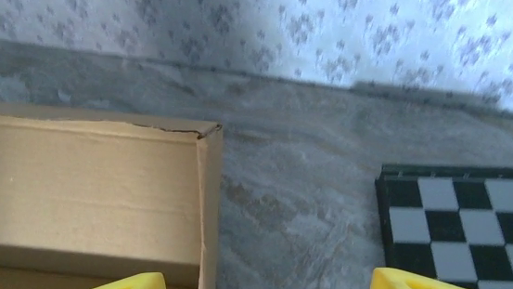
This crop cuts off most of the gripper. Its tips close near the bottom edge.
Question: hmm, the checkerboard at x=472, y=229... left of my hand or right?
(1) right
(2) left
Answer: (1)

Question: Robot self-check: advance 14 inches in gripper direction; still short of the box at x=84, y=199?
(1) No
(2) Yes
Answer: (1)

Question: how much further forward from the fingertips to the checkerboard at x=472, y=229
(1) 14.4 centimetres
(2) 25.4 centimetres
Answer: (2)

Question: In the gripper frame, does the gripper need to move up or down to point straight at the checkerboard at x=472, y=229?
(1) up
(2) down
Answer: (2)

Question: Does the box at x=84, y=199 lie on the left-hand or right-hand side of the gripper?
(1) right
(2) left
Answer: (2)

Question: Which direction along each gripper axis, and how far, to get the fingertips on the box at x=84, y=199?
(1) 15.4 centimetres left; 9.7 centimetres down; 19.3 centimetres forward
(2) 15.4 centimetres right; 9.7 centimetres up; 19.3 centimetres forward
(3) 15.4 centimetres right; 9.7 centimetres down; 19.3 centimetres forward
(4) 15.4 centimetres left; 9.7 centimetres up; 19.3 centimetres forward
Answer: (1)

